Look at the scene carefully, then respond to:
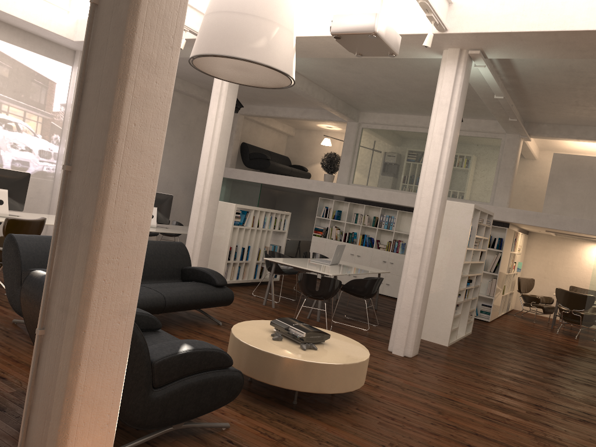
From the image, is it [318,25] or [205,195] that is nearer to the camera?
[318,25]

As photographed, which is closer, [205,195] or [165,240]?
[205,195]

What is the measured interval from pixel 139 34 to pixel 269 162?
15.6 m

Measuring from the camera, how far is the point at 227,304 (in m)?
8.30

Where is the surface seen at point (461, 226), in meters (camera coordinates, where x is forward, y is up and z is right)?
(9.67, -0.06, 3.06)

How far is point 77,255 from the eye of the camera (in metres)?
2.86

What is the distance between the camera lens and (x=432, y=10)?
6.98 meters

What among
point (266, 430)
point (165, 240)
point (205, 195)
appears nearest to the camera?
point (266, 430)

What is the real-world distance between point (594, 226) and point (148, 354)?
11.3 metres

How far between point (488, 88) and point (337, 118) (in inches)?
270

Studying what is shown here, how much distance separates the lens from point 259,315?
9482mm

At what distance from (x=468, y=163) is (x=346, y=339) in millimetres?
9618

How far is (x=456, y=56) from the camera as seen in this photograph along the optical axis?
8192 millimetres

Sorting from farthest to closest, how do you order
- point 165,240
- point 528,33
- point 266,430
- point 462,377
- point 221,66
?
point 165,240 > point 462,377 > point 528,33 > point 221,66 > point 266,430

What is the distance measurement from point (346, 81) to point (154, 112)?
10.3 metres

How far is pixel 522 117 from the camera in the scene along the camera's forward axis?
1318cm

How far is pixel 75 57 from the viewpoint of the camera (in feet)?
42.9

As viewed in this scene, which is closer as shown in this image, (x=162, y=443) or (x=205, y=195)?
(x=162, y=443)

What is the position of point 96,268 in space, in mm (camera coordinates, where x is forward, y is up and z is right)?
(2832, -248, -1107)

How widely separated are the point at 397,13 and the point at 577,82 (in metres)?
4.21

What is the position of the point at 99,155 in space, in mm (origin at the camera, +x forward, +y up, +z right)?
(2816, 373, -1081)

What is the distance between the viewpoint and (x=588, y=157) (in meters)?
13.3

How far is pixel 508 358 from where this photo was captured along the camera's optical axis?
9540 mm
